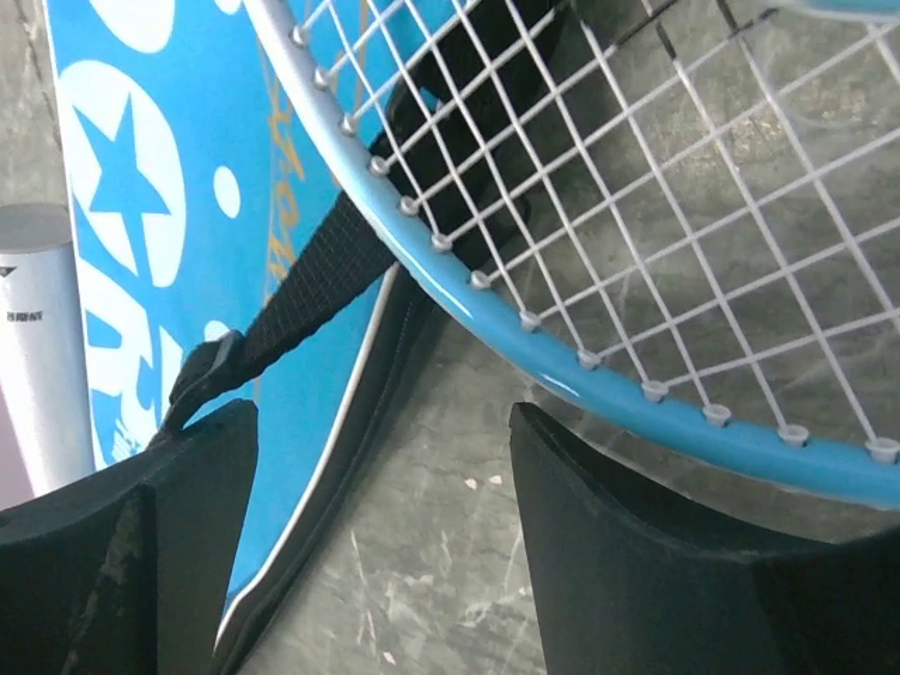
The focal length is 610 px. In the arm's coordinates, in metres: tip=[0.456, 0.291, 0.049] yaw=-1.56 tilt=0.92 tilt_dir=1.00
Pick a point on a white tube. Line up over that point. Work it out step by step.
White tube: pixel (10, 238)
Going straight down, the gripper lands at: (471, 369)
Offset right in the picture ≈ -0.276 m
Offset up in the picture ≈ -0.007 m (measured parallel to the ground, though from here the point appears above the landing spot)
Picture right, in the arm's axes = (cos(yaw), sin(yaw)) = (cos(-1.56), sin(-1.56)) = (0.011, -1.000)
Picture up, in the arm's axes = (-sin(yaw), cos(yaw)) = (1.000, 0.011)
Move = offset right × picture right + offset up × picture up = -0.276 × (0.011, -1.000) + (-0.007) × (1.000, 0.011) = (-0.010, 0.276) m
Goal = tip + move = (0.456, 0.291) + (-0.010, 0.276) = (0.446, 0.567) m
Length of the move = √((-0.010)² + 0.276²) = 0.276 m
Lined up before moving (within 0.02 m)? 0.276 ≥ 0.02, so no
